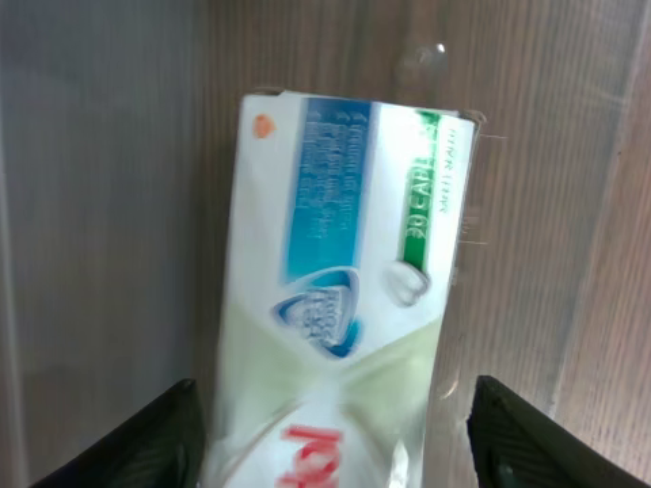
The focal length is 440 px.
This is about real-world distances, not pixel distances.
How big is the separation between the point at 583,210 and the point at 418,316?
6.5 centimetres

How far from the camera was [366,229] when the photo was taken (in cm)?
8.8

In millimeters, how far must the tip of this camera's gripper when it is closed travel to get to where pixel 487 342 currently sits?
59

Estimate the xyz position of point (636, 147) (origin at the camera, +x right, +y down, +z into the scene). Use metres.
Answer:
(0.085, -0.026, 0.116)

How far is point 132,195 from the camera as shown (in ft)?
0.421

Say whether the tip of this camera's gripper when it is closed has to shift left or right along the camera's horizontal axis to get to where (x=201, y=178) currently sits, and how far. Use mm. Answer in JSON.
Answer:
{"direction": "left", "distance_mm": 37}

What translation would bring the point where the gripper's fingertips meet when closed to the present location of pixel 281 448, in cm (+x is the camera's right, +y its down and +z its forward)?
(-1.2, 1.2, 0.3)

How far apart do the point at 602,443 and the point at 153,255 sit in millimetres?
152

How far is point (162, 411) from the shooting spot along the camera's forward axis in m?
0.078

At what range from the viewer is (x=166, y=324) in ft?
0.448

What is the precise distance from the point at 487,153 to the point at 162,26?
0.306 ft

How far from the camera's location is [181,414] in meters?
0.084

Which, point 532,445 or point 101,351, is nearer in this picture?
point 532,445

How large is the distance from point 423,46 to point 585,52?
0.042m

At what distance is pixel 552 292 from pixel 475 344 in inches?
1.08

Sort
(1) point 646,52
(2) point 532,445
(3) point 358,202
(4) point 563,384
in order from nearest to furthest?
(2) point 532,445
(3) point 358,202
(1) point 646,52
(4) point 563,384

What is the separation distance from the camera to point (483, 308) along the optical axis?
128mm

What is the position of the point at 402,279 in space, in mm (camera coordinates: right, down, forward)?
(16, 7, 90)

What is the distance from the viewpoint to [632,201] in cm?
11.9

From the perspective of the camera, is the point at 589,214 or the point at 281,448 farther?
the point at 589,214

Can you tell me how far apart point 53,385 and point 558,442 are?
0.148 metres

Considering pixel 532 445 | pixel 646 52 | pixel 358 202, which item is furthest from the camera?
pixel 646 52

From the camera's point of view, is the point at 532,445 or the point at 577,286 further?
the point at 577,286

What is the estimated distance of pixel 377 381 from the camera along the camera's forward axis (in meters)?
0.095

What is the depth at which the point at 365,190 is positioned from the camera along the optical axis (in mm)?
87

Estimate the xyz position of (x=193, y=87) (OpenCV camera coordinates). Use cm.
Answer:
(-3.6, -4.2, 12.0)

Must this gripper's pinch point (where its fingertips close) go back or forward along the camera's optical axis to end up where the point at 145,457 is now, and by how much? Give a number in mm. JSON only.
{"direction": "back", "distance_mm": 25}
